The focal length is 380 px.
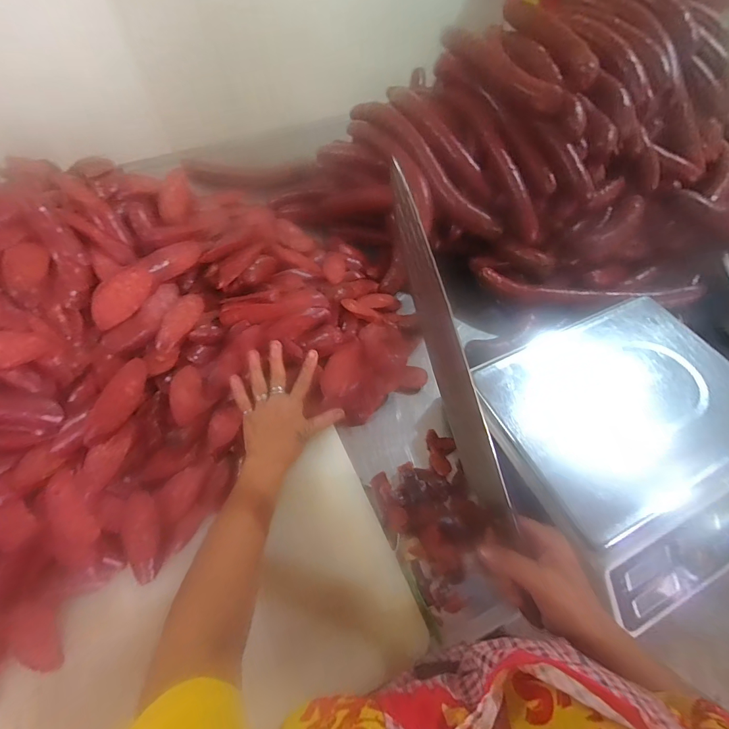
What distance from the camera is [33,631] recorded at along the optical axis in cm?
39.2

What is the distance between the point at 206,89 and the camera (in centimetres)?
197.4

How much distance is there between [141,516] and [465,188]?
2.238ft

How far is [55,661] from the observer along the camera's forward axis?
391 mm

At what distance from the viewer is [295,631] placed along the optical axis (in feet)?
1.31

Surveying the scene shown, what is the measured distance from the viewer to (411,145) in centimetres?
64.8

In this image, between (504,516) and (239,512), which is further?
(239,512)

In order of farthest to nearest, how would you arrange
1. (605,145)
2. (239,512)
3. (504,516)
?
(605,145), (239,512), (504,516)

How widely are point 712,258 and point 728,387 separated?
253 millimetres

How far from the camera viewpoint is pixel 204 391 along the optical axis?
1.567 ft

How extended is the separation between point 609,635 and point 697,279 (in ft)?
2.01

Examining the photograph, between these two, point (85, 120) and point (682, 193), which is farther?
point (85, 120)

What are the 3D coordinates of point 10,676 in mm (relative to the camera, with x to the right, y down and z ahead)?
(-351, 310, 379)

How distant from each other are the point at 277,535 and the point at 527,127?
0.69 metres

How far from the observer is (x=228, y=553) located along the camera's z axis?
0.35 m

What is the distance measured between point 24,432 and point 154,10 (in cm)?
214.2

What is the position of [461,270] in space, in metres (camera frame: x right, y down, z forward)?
(0.177, -0.171, 0.694)

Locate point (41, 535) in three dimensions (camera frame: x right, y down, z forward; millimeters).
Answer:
(-343, 182, 406)

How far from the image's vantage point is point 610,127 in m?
0.58

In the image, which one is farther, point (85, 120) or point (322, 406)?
point (85, 120)

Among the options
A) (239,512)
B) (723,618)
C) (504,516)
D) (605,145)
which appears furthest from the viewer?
(723,618)

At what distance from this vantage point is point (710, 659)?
1.30 meters

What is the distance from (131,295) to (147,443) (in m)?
0.18
